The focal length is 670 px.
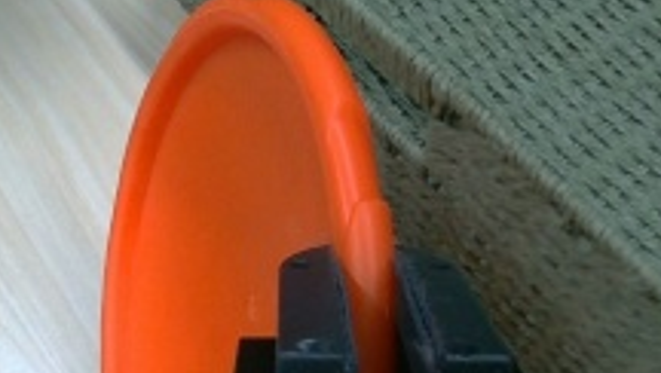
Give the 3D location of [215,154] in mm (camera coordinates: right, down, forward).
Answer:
(-35, -9, 202)

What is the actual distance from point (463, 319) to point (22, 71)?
0.37m

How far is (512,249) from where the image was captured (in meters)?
0.23

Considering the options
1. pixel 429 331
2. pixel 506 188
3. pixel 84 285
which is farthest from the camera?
pixel 84 285

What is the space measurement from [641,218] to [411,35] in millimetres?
151

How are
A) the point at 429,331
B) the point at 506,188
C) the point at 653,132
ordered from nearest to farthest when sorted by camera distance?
the point at 429,331, the point at 506,188, the point at 653,132

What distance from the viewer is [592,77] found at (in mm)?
354

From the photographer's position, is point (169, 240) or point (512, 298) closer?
point (169, 240)

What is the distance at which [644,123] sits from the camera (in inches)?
13.34

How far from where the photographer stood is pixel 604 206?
318 millimetres

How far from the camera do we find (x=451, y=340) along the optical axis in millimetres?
75

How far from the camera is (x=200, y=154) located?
20.9 cm

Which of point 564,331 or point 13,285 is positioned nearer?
point 564,331

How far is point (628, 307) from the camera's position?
19.1 cm

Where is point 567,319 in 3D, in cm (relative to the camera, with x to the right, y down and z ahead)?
(7.9, 4.5, 22.4)

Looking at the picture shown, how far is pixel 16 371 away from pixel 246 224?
0.575ft

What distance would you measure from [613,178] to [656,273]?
0.513 ft

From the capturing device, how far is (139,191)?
236 millimetres

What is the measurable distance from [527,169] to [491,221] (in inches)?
1.51

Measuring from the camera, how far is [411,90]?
0.23 metres

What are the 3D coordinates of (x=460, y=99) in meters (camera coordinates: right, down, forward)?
(0.039, -0.026, 0.208)

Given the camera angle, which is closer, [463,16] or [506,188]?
[506,188]

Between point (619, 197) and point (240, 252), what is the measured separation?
0.20 meters
